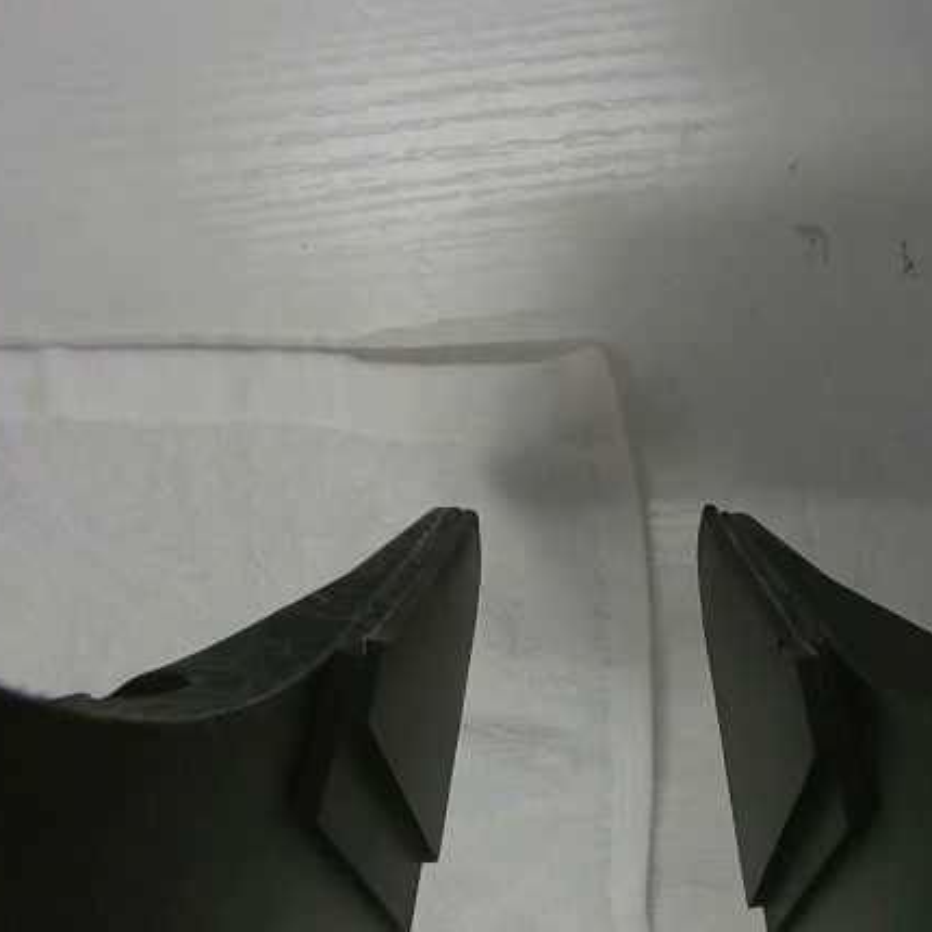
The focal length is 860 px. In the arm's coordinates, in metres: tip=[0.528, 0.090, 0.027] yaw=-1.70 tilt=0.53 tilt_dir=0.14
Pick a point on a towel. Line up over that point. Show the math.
Towel: pixel (113, 508)
Where the gripper would land: (588, 472)
Error right in the image ≈ -0.107 m
Error up in the image ≈ -0.017 m
Image right, in the arm's axes = (cos(yaw), sin(yaw)) = (cos(-1.70), sin(-1.70)) = (-0.129, -0.992)
Image up, in the arm's axes = (-sin(yaw), cos(yaw)) = (0.992, -0.129)
Move = error right × image right + error up × image up = -0.107 × (-0.129, -0.992) + (-0.017) × (0.992, -0.129) = (-0.003, 0.108) m
Goal = tip + move = (0.528, 0.090) + (-0.003, 0.108) = (0.525, 0.198) m
Length of the move = √((-0.003)² + 0.108²) = 0.108 m
Already lined up (within 0.02 m)? 0.108 ≥ 0.02, so no
